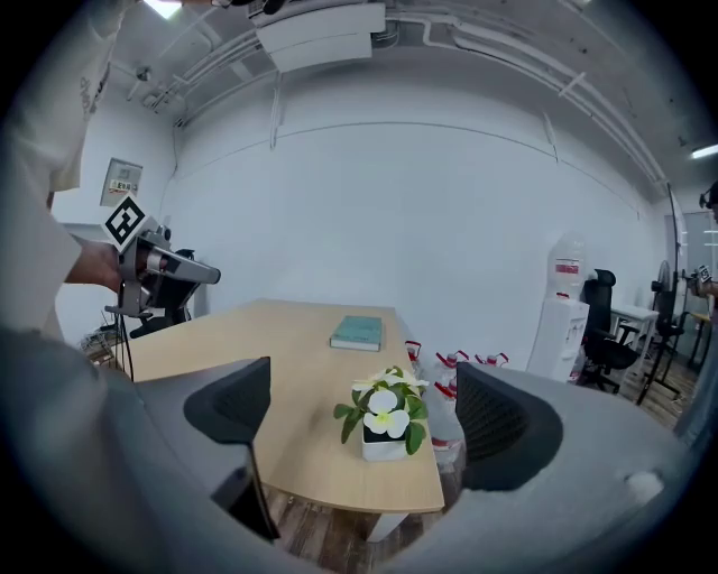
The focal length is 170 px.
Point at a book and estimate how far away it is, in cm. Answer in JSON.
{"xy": [360, 333], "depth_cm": 58.4}
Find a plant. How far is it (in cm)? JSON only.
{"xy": [387, 401], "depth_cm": 17.0}
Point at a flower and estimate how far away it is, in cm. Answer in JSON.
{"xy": [379, 422], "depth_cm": 15.4}
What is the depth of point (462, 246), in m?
1.001
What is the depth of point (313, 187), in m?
1.097
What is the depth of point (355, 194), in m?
1.062
